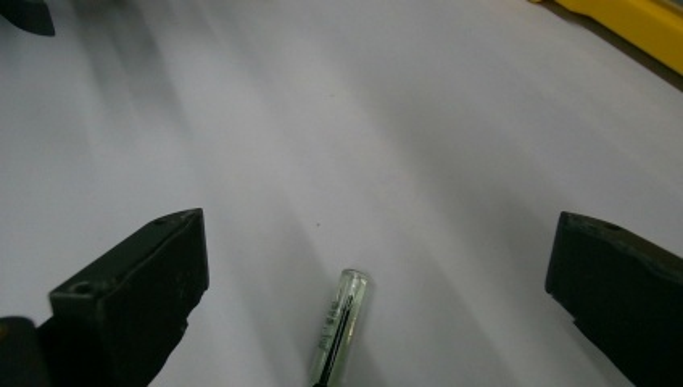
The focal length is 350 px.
Camera-to-spot at (221, 52) range? A rough figure will do. Don't use digits.
=> Two hundred eleven millimetres.
The spot at (442, 55) vs the spot at (579, 110): is the first one nearer the camera? True or false?
=> False.
What is the depth value of the spot at (561, 31)? A rough figure will do. Don't use digits.
=> One hundred ninety-four millimetres.
If you measured straight from the spot at (176, 194) to the spot at (561, 31) with a ruler, what would you get? A rough figure will do. Don't use digits.
=> Two hundred twenty-two millimetres.
distance from camera to the spot at (219, 134)? A rough figure will do. Don't use digits.
=> One hundred eighty millimetres.
Measure how far the spot at (234, 118) and the spot at (219, 134) are from each other. A rough figure will do. Don't use digits.
=> Twelve millimetres.
How far away does the spot at (176, 194) sit from the point where this was shot? A rough figure will do. Don't use digits.
=> One hundred sixty-five millimetres.
